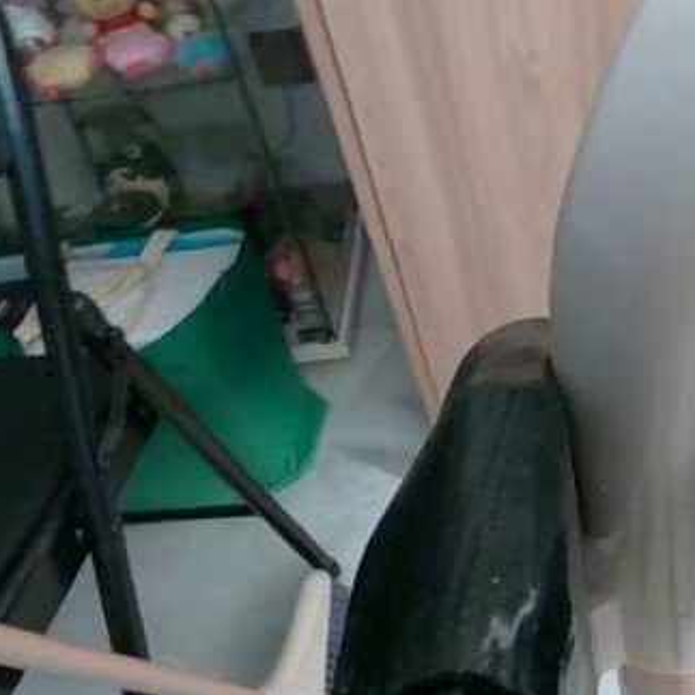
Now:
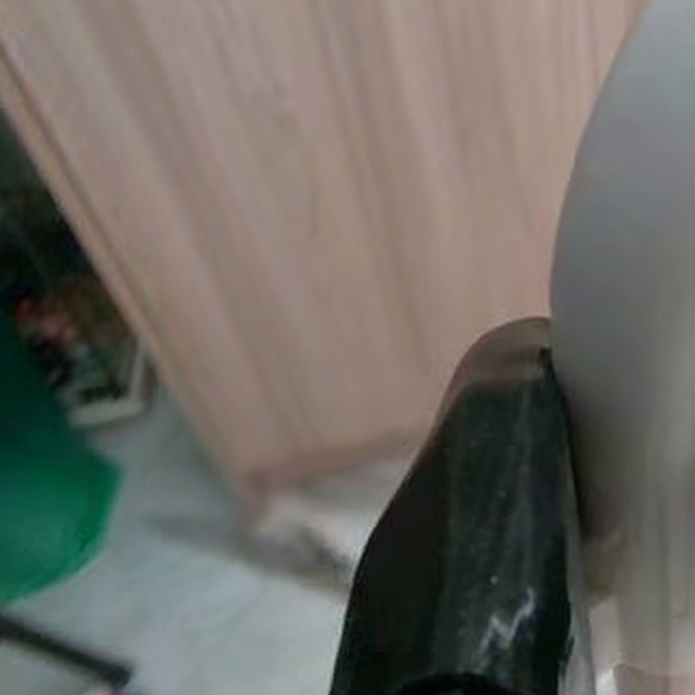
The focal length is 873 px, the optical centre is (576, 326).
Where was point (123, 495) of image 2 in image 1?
[332, 425]
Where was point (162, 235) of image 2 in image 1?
[415, 182]
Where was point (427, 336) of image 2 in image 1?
hidden
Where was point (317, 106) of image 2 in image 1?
[563, 74]
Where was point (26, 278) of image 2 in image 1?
[268, 227]
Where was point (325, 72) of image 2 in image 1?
[575, 43]
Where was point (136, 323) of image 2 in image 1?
[380, 261]
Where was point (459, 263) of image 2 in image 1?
hidden
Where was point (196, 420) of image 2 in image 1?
[414, 355]
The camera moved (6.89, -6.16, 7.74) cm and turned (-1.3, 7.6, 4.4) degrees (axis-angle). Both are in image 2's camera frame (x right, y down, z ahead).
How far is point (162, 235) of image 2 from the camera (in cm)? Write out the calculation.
In image 1: (415, 182)
Lens distortion: small
Without the rotation = (415, 182) rotated by (1.3, -7.6, -4.4) degrees = (279, 174)
Disparity in x = 279 - 162 = 117 px
Pixels from centre = 279 - 576 = -297 px
Depth = (focal length × move right - pixels from centre × move ahead) / disparity = (873 × 6.89 - (-297) × 7.74) / 117 = (6014.97 - (-2298.78)) / 117 = 8313.75 / 117 = 71.1 cm
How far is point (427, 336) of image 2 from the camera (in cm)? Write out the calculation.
In image 1: hidden, so can't triangulate
Estimated depth ≈ 84.3 cm
